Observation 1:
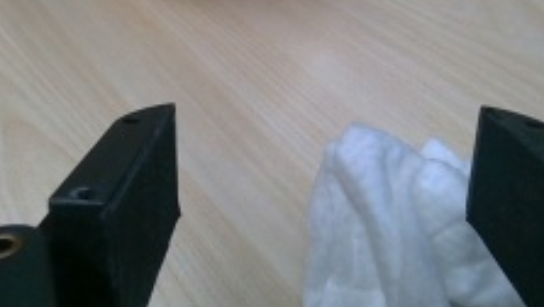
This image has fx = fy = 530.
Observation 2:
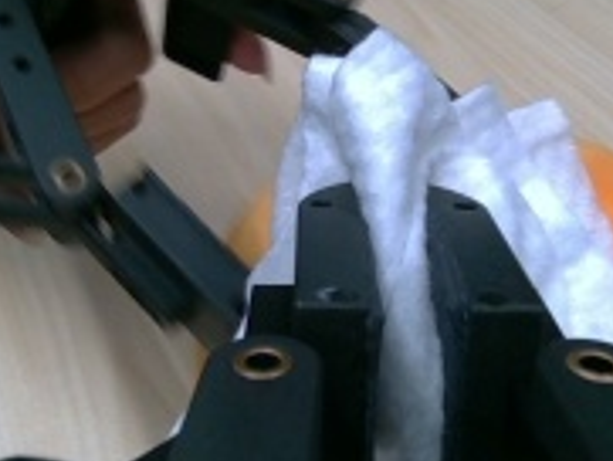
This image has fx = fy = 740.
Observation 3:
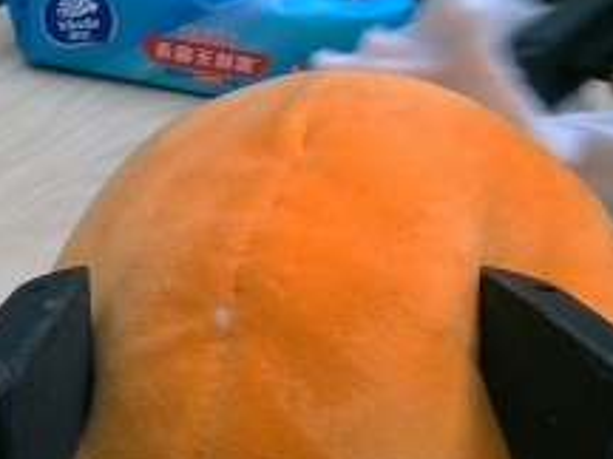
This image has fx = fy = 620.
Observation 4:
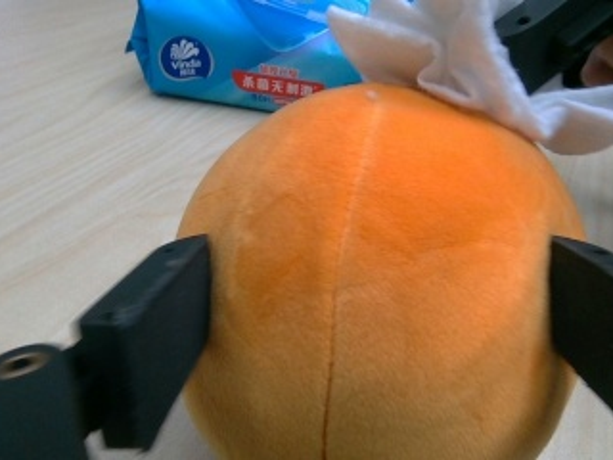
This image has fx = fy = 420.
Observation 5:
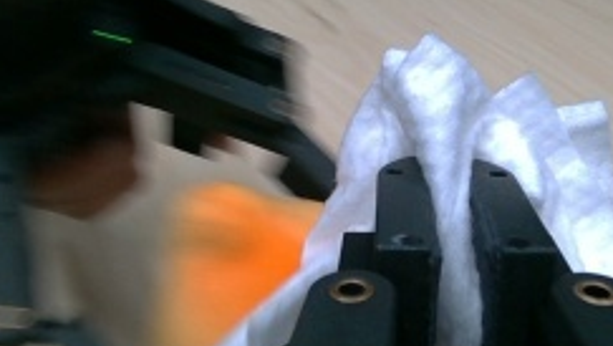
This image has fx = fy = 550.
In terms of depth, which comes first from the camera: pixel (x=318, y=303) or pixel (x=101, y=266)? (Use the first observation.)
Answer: pixel (x=101, y=266)
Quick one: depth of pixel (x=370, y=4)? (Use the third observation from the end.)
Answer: That's 0.297 metres.
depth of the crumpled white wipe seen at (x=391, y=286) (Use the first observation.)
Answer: Around 0.129 metres.
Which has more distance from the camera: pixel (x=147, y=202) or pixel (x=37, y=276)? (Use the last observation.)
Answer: Pixel (x=147, y=202) is farther.
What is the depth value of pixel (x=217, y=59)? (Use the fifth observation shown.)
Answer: Around 0.176 metres.
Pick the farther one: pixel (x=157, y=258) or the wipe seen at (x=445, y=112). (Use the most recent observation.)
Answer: Pixel (x=157, y=258), it's more distant.
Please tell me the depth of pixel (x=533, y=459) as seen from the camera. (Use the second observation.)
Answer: Somewhere near 0.070 metres.
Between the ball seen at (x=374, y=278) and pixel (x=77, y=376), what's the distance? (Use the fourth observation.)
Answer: It comes to 0.048 metres.
